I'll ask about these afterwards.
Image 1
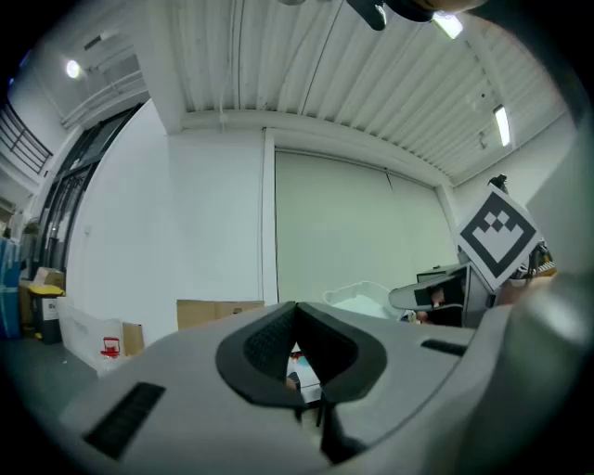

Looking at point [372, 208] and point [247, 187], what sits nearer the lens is point [247, 187].
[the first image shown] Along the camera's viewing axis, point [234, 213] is 1.0 m out.
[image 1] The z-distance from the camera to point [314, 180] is 1.6 m.
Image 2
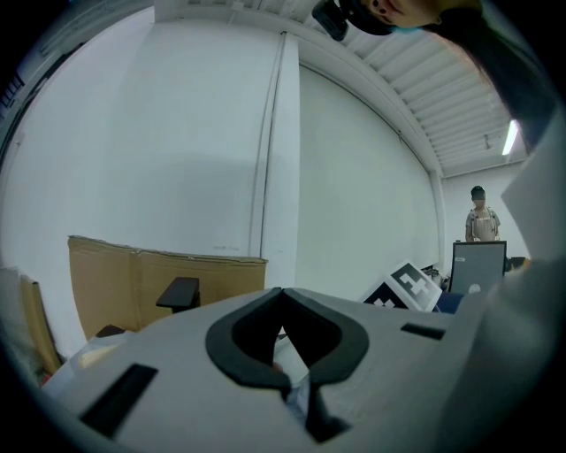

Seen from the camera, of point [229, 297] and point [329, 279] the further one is point [329, 279].
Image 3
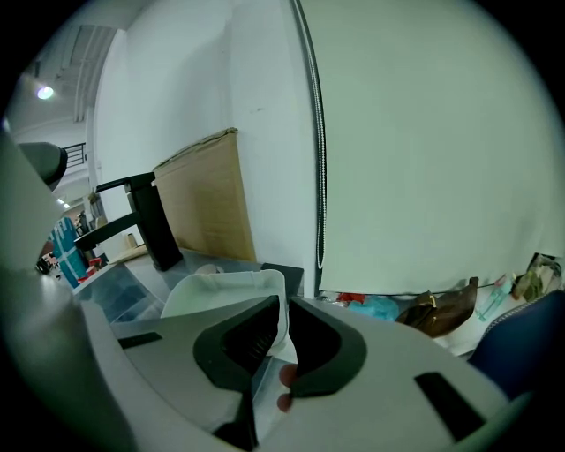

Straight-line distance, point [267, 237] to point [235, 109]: 0.2 m.
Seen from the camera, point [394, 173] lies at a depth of 0.3 m.
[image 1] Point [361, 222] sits 1.5 m from the camera.
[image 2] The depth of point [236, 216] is 0.3 m.
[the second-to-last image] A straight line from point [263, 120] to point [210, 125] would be 0.2 m long.
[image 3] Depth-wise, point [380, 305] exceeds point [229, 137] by 0.2 m.
